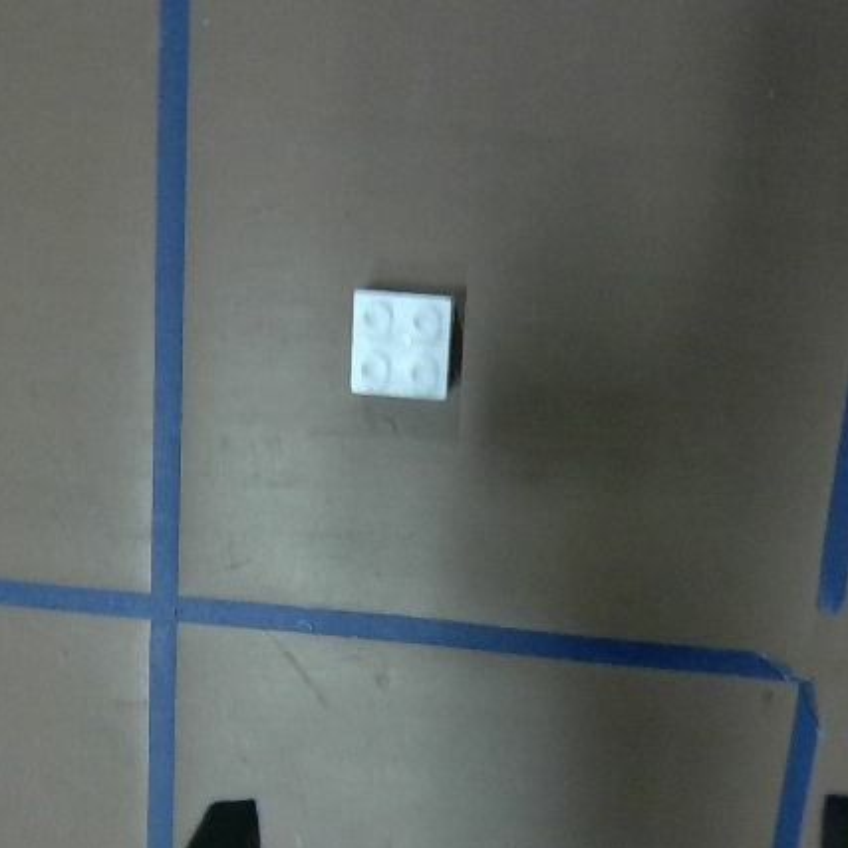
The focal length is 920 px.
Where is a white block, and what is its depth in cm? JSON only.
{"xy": [400, 358], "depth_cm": 30.0}
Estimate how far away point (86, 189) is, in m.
0.32
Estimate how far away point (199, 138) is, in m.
0.31
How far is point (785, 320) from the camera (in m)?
0.31
